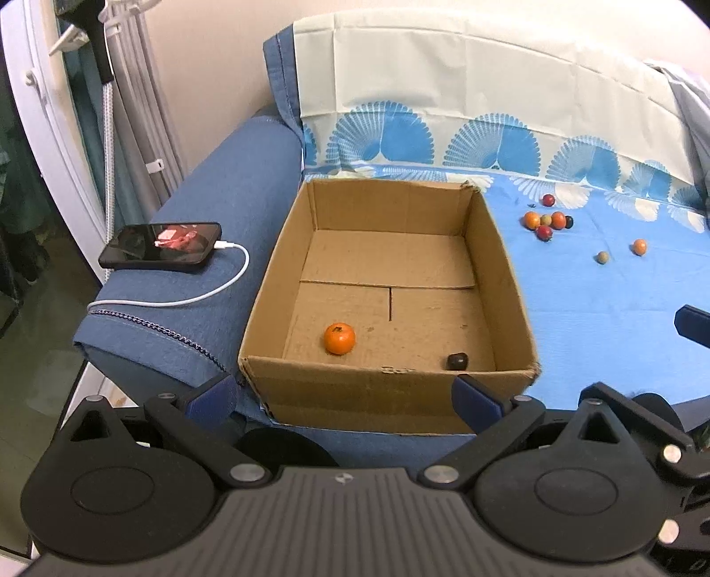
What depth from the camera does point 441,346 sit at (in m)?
0.410

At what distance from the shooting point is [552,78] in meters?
0.584

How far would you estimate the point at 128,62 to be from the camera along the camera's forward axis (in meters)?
0.596

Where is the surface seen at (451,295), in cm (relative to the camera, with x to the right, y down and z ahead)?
(15.5, -0.2, 47.0)

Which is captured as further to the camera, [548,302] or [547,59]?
[547,59]

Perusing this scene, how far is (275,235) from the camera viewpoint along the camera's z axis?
492 mm

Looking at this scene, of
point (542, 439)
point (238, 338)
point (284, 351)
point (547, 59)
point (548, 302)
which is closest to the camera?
point (542, 439)

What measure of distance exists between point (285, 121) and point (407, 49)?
13.52 inches

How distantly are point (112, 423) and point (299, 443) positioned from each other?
32.3 centimetres

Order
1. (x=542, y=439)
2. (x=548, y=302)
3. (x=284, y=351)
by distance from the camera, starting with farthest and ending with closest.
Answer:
(x=548, y=302), (x=284, y=351), (x=542, y=439)

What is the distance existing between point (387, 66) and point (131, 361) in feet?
2.499

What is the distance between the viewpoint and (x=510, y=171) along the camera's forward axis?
2.462 ft

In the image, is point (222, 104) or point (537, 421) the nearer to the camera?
point (537, 421)

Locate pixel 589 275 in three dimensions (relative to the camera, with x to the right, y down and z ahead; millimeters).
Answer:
(468, -41, 508)

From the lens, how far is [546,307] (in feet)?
1.551

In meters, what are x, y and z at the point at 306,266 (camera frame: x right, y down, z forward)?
(-0.064, -0.048, 0.521)

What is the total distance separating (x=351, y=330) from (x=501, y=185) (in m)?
0.559

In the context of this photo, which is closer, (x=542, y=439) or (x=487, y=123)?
(x=542, y=439)

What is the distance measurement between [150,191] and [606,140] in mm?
1316

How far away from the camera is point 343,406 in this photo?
330 mm

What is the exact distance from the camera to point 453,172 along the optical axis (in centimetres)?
75.1

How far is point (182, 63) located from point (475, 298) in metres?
1.057

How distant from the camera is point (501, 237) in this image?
1.295 ft
